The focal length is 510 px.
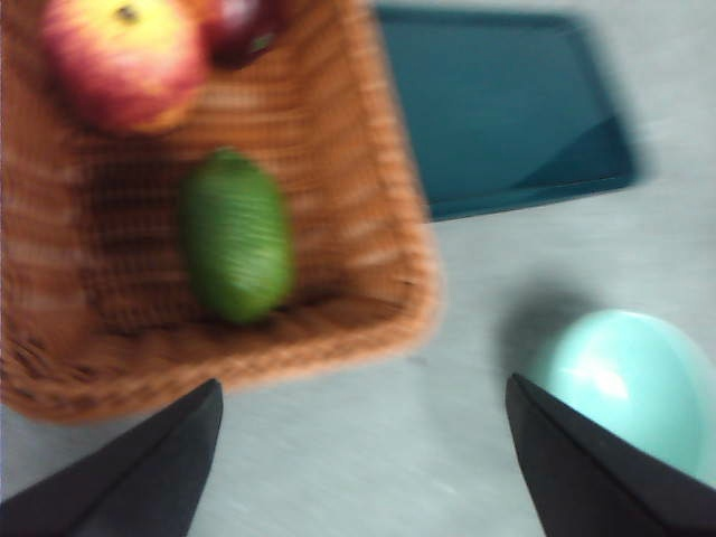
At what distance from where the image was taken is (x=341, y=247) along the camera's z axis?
0.998 feet

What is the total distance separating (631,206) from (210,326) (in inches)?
13.01

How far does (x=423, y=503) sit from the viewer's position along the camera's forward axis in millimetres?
291

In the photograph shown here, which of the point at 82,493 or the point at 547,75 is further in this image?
the point at 547,75

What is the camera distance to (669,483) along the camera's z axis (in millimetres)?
76

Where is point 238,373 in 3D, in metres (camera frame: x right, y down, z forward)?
(-0.056, 0.046, 0.223)

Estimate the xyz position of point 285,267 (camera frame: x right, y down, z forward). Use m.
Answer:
(-0.039, -0.001, 0.248)

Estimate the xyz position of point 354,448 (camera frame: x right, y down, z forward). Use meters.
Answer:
(-0.007, 0.100, 0.285)

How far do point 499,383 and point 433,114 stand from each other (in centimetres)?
18.8

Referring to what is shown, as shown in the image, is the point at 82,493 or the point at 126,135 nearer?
the point at 82,493

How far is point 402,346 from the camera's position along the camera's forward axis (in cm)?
24.9

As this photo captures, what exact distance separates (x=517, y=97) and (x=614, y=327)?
7.19 inches

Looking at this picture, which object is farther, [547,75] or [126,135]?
[547,75]

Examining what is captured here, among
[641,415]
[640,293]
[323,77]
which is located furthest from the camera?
[640,293]

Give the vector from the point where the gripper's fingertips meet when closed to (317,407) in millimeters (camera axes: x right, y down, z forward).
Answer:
(-28, 48, 161)

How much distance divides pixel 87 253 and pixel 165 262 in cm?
3.5

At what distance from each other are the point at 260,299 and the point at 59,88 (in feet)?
0.46

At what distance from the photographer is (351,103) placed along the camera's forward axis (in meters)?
0.28

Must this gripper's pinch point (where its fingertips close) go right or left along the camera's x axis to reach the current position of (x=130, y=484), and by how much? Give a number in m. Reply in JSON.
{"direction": "left", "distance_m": 0.039}

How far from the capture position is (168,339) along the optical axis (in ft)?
0.81

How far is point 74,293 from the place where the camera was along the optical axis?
9.15 inches

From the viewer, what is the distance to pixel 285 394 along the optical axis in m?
0.28

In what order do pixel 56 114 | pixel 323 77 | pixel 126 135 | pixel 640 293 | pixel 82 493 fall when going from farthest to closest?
pixel 640 293 > pixel 323 77 > pixel 126 135 > pixel 56 114 > pixel 82 493

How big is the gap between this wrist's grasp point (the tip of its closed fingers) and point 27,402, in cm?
14.1

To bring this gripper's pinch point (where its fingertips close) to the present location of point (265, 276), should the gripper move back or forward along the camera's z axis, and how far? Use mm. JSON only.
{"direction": "forward", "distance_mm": 116}

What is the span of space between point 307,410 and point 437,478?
0.09m

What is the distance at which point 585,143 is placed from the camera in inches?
15.77
